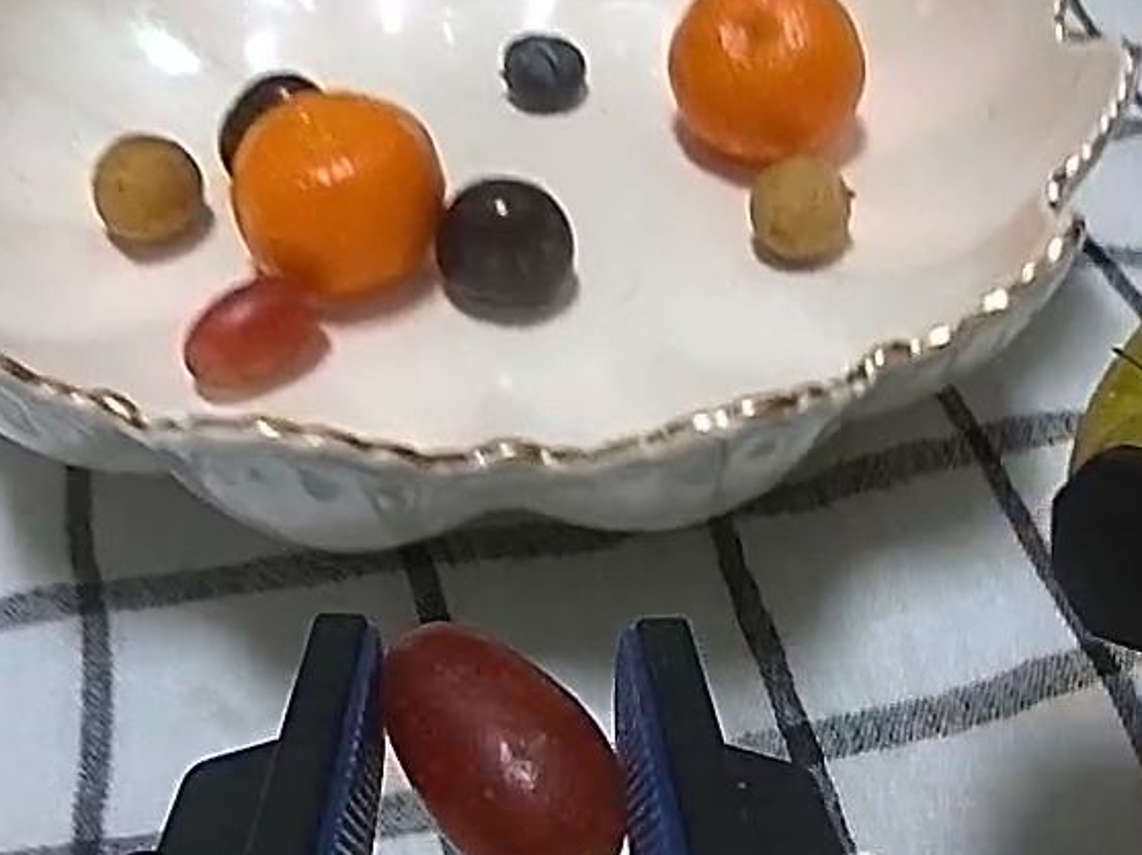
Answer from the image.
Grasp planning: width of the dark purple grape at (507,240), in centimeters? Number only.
2.8
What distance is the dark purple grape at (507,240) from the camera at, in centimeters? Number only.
25.1
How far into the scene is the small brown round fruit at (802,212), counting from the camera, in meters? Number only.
0.258
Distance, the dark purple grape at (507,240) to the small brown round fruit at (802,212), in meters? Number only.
0.063
